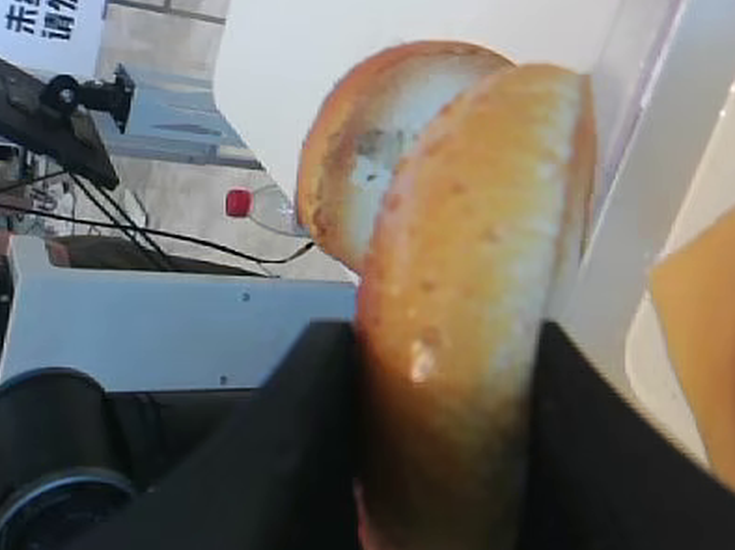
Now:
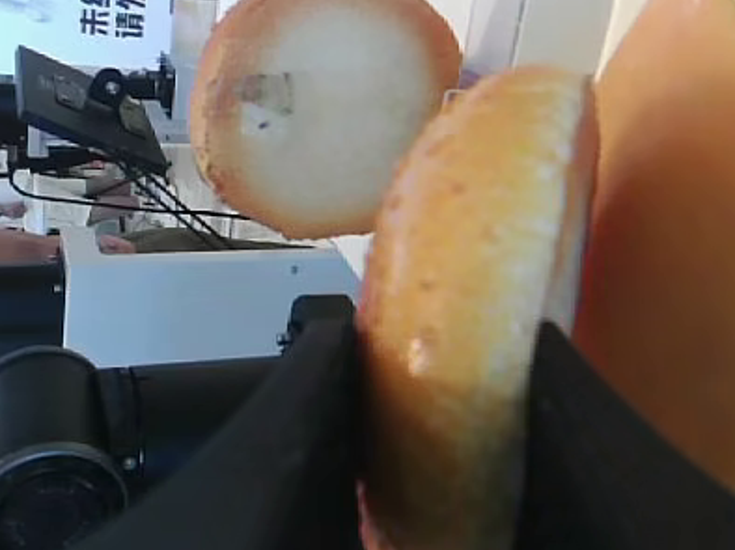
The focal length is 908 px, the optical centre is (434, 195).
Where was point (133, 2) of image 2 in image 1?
[64, 4]
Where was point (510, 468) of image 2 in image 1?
on the gripper
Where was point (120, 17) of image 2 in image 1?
[49, 17]
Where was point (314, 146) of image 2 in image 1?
hidden
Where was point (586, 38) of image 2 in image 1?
[696, 133]
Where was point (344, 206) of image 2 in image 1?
hidden
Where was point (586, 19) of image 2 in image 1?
[698, 116]
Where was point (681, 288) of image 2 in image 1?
out of view
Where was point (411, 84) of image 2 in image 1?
hidden
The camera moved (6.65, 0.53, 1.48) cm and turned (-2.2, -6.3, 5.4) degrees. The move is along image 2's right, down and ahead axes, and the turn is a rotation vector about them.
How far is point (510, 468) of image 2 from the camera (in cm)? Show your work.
In image 1: it moves with the camera, so can't triangulate
Depth ≈ 10.6 cm
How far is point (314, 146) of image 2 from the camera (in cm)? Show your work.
In image 1: hidden, so can't triangulate
Depth ≈ 30.0 cm
